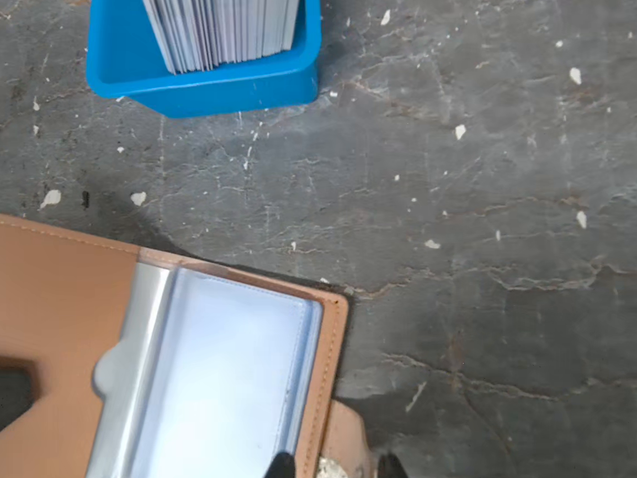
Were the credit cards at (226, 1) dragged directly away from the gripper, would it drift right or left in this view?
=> left
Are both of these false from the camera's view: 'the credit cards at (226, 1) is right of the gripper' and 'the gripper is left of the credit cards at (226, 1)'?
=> yes
